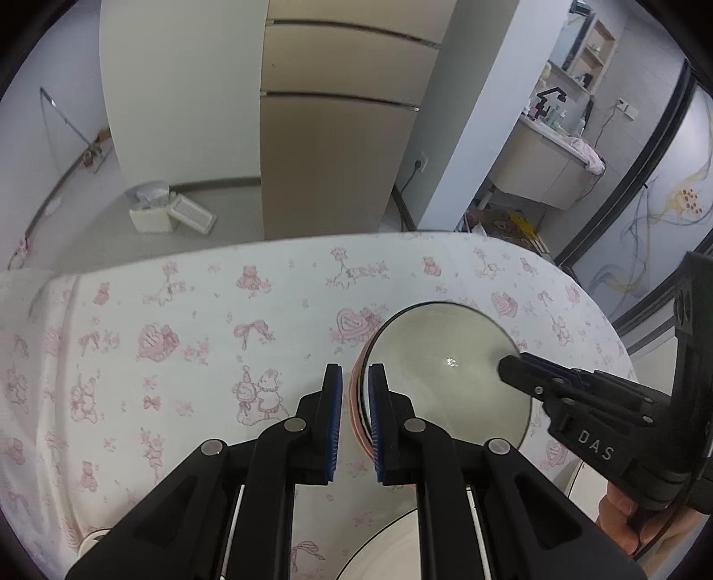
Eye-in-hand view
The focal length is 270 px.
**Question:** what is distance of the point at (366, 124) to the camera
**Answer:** Around 76.6 centimeters.

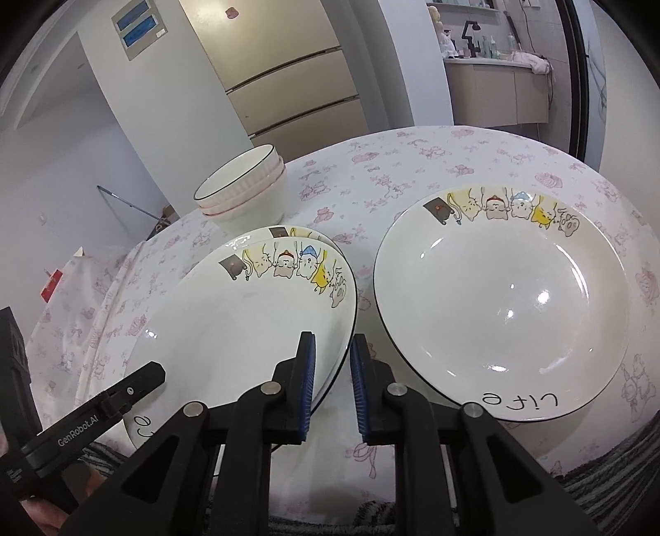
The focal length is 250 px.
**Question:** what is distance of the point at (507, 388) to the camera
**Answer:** Around 11.2 centimeters.

